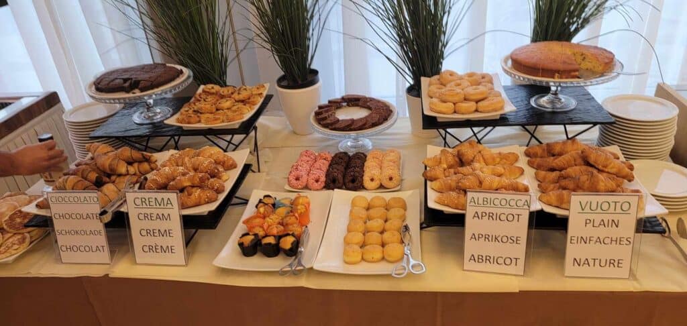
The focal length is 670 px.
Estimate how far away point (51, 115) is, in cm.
220.0
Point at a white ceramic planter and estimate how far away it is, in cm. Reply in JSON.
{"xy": [299, 106], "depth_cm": 207.0}
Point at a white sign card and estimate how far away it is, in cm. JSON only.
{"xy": [601, 235], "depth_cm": 138.2}
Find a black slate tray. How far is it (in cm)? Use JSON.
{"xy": [187, 219], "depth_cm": 156.5}
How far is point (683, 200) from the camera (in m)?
1.556
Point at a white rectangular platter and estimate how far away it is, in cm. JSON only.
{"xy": [634, 184], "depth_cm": 151.5}
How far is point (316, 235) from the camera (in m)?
1.576
